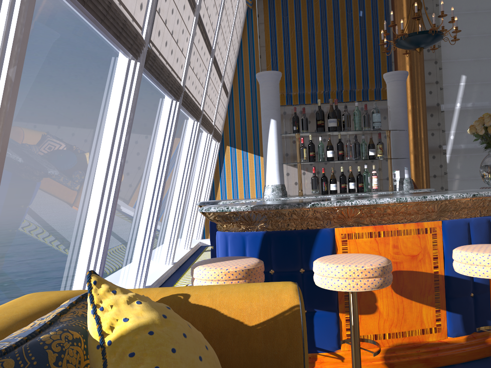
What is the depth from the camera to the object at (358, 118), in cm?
384.0
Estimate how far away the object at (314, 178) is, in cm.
381.0
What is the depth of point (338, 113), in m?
3.808
